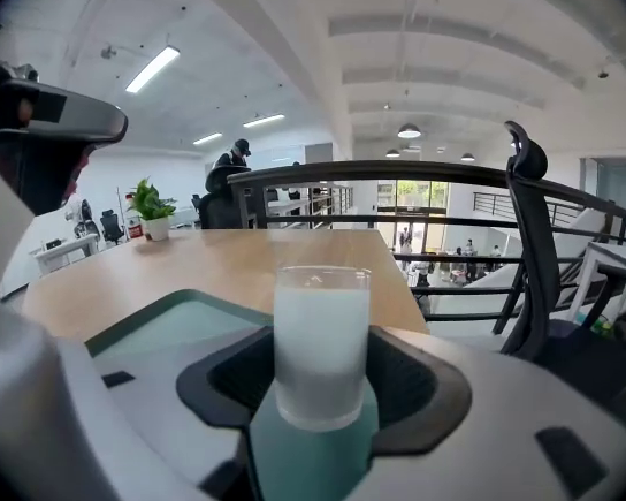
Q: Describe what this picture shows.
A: A gripper is around a glass of white liquid at a wooden table with a green tray and a potted plant, beside a dark railing overlooking a lower floor.
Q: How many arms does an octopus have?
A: Eight
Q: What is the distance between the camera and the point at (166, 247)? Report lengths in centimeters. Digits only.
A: 56.1
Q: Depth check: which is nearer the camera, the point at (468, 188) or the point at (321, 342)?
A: point at (321, 342)
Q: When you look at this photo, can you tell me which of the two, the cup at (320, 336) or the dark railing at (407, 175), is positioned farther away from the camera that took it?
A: dark railing
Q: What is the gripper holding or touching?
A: A clear glass of white liquid
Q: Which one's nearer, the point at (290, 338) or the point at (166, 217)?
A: point at (290, 338)
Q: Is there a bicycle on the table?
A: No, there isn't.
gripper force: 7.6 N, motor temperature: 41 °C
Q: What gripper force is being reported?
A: 7.6 N
